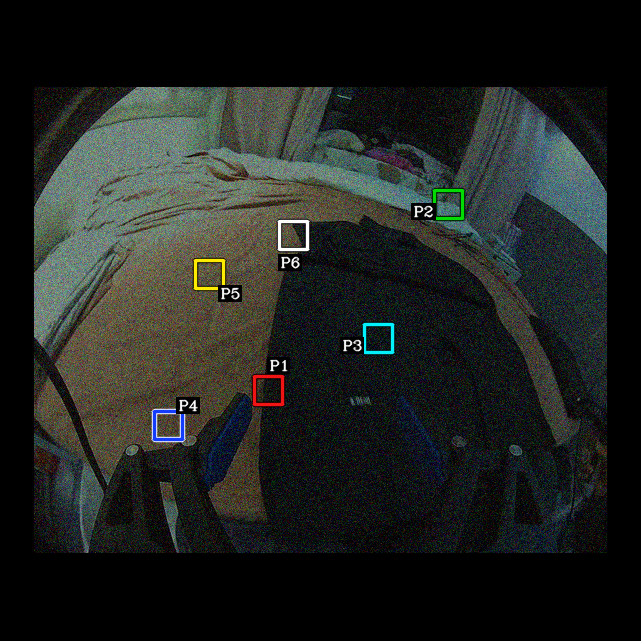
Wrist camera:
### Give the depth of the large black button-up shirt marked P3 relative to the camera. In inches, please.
Approximately 10.7 inches

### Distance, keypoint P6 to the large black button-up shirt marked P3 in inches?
Approximately 12.0 inches

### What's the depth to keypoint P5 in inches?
Approximately 11.6 inches

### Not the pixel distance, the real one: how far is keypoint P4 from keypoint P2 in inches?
Approximately 66.1 inches

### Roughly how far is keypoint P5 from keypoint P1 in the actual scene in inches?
Approximately 8.3 inches

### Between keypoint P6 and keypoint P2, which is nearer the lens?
Keypoint P6

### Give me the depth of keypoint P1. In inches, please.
Approximately 7.7 inches

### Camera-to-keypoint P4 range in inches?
Approximately 5.9 inches

